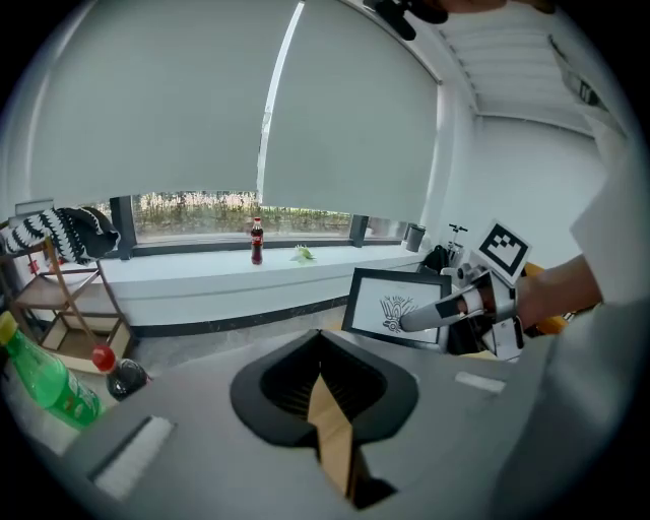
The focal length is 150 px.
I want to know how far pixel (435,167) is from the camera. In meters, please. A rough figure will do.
Approximately 1.35 m.
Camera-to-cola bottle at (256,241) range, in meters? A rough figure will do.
Approximately 0.73 m.
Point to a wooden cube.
No wooden cube in this image.
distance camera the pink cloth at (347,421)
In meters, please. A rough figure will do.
No pink cloth visible.
